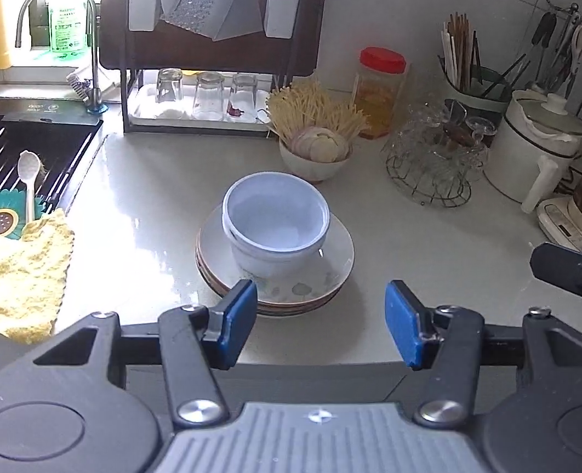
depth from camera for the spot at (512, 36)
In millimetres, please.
I'd estimate 746 mm.
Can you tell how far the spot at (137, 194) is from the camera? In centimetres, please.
It's roughly 58.0 cm from the lens.
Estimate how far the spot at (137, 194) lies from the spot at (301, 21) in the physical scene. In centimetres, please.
Around 37.1 cm.
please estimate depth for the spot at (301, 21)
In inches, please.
About 23.2 in.
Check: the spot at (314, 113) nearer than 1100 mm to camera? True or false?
True.
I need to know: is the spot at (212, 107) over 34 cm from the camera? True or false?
True.
